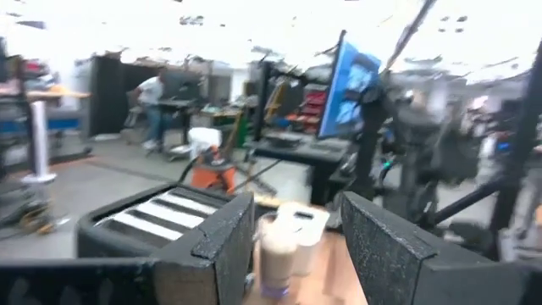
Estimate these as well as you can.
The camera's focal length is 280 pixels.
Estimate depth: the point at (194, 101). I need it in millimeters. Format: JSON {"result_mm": 4539}
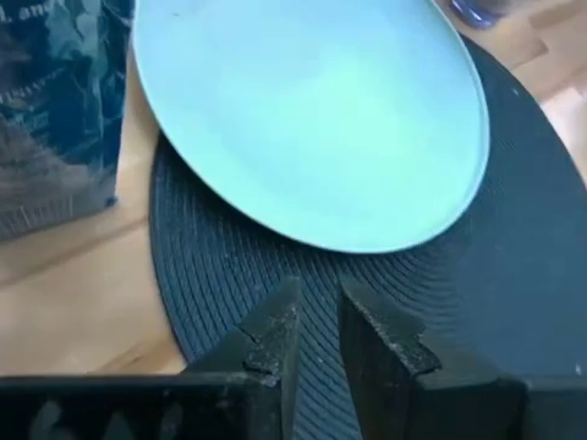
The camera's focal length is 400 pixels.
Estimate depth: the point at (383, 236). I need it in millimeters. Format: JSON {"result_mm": 238}
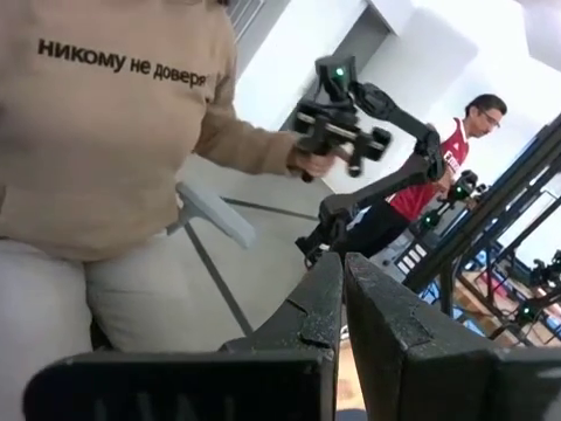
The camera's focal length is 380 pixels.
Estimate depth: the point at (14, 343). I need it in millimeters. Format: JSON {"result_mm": 582}
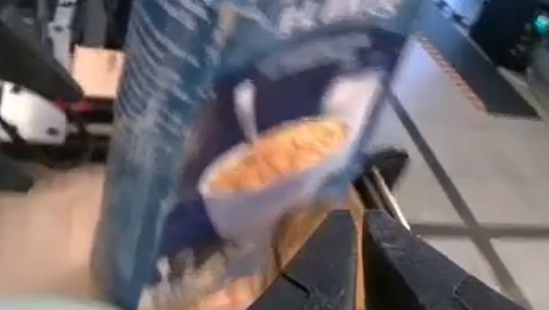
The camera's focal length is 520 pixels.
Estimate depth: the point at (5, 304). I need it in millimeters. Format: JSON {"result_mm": 330}
